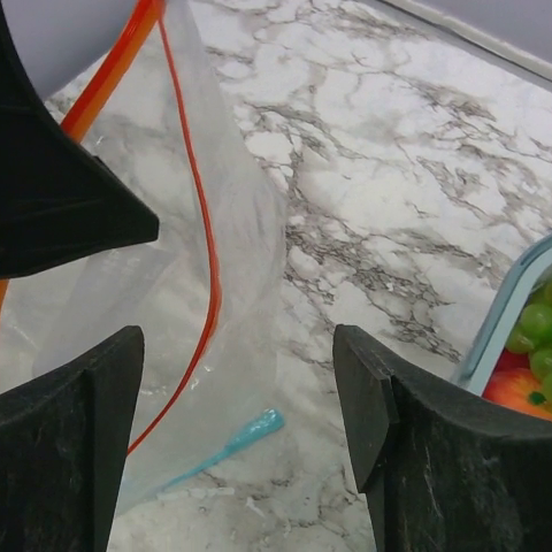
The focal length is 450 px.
- the red fruit at column 513, row 388 sideways correction: 0.15 m to the right
- side shift to align with the bag at column 153, row 286: 0.09 m to the left
- lens-to-bag at column 153, row 286 distance: 0.44 m
